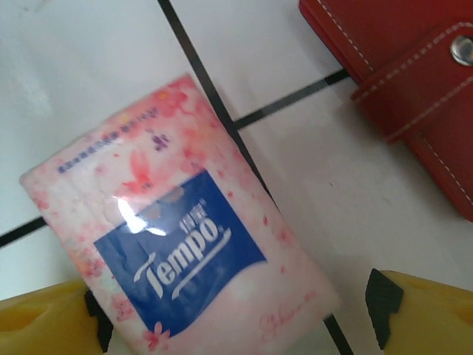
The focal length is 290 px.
If this photo were mirrored horizontally, which would appear on the left, the red wallet at column 414, row 97 or the pink tissue pack at column 178, row 245? -> the red wallet
In the camera's image, would moving the red wallet at column 414, row 97 straight to the right head it toward the pink tissue pack at column 178, row 245? -> no
